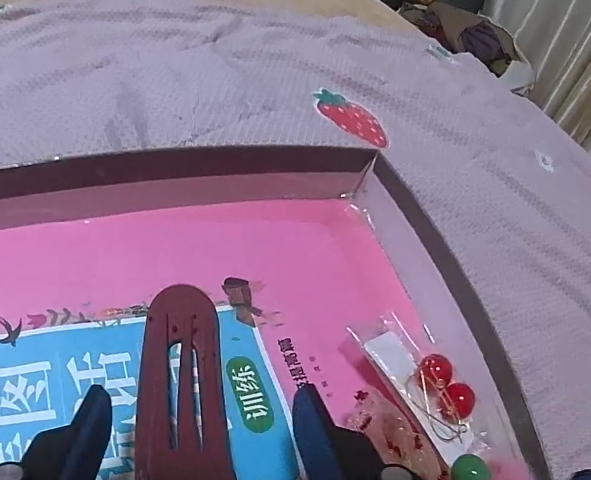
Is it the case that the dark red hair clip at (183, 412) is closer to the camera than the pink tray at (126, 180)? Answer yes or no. yes
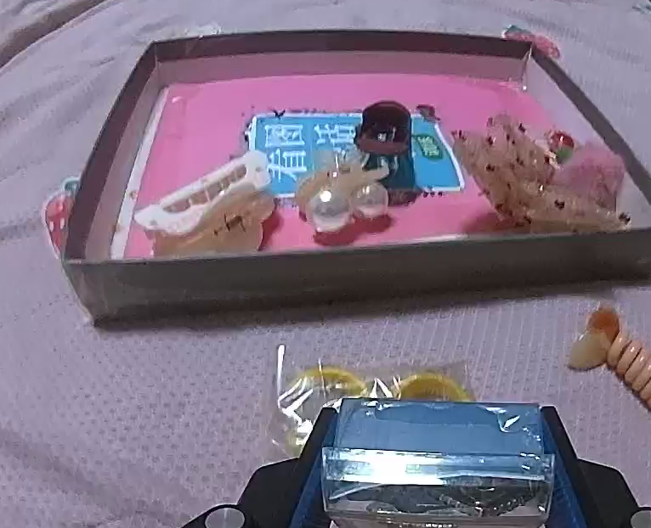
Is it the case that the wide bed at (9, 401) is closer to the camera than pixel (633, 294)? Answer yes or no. yes
